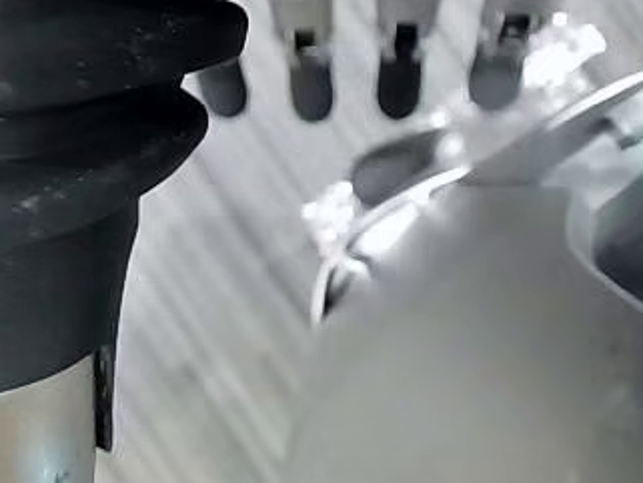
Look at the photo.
camera distance: point (637, 3) less than point (523, 29)?
No
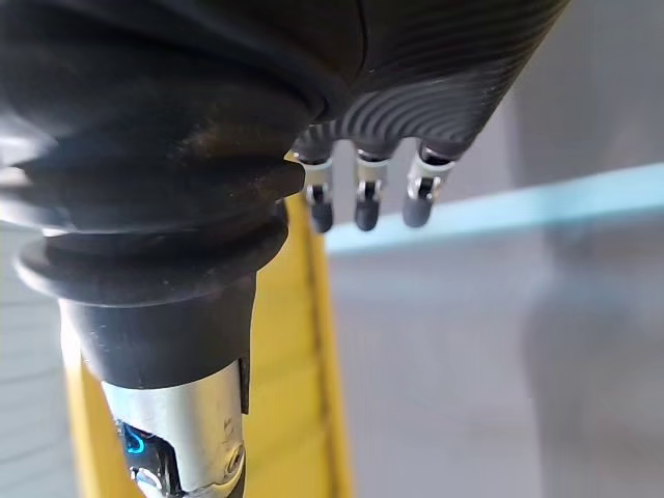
camera distance: point (305, 99) less than point (233, 342)?
Yes
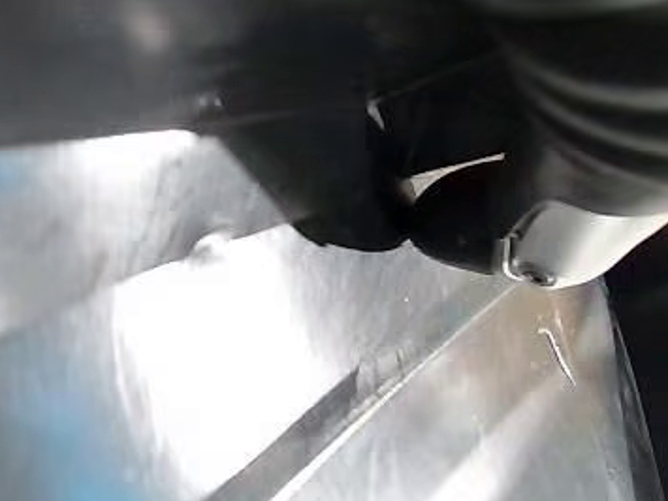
camera distance: point (478, 80) less than point (599, 170)?
No
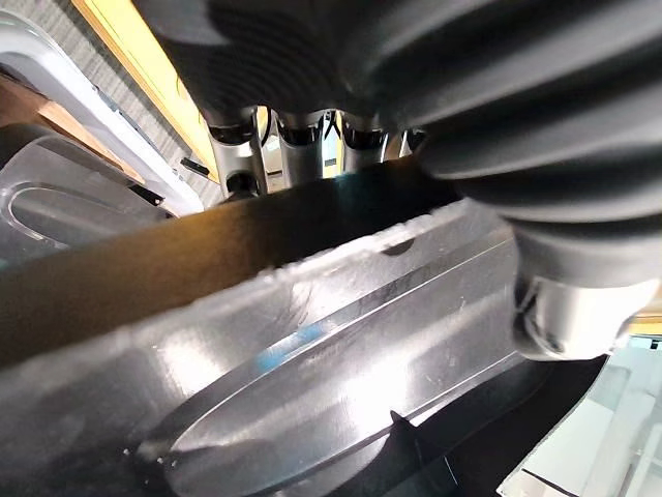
camera distance: point (100, 104) less than point (78, 253)?
No
